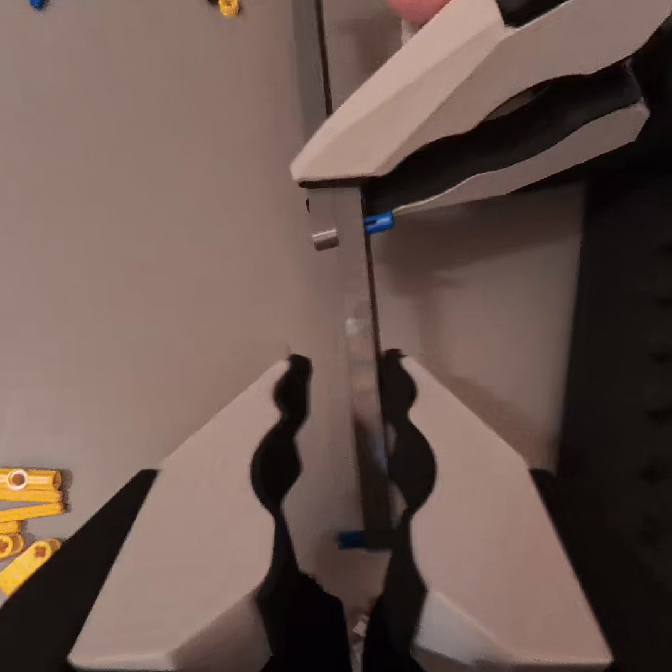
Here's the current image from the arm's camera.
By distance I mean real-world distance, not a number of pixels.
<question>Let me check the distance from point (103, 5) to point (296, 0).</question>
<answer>about 110 mm</answer>
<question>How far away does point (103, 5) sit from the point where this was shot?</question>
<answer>about 238 mm</answer>
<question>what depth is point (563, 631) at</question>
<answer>about 60 mm</answer>
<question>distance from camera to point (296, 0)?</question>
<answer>about 174 mm</answer>
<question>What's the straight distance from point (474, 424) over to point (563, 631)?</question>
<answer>about 49 mm</answer>
